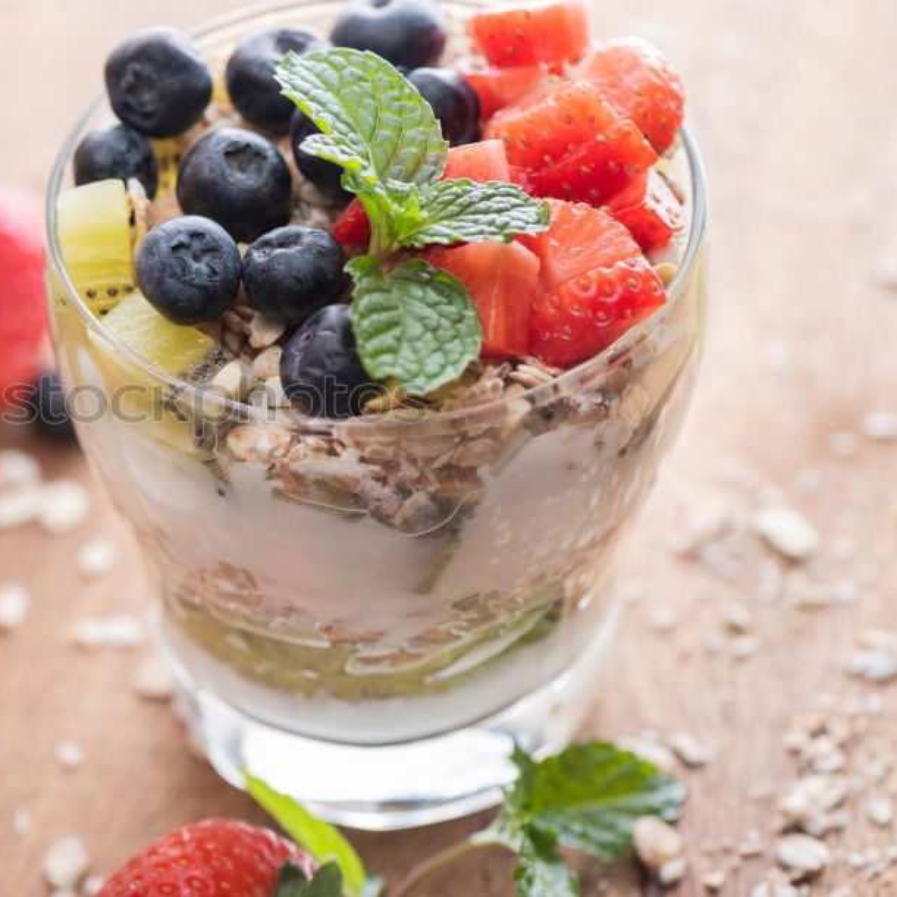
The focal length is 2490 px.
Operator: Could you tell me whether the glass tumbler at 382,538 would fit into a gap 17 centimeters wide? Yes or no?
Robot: yes
